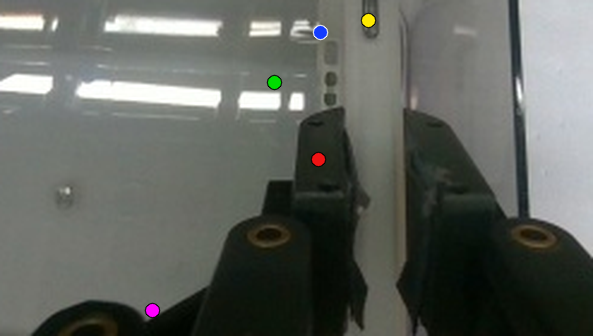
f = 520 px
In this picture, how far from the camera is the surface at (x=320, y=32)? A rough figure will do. 19 centimetres.
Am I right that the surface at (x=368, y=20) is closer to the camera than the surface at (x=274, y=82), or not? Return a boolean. True
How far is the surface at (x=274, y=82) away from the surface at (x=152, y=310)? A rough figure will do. 9 centimetres.
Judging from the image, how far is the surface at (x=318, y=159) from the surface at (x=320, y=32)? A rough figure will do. 11 centimetres.
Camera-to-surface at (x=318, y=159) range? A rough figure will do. 9 centimetres.
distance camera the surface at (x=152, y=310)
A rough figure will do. 17 centimetres.
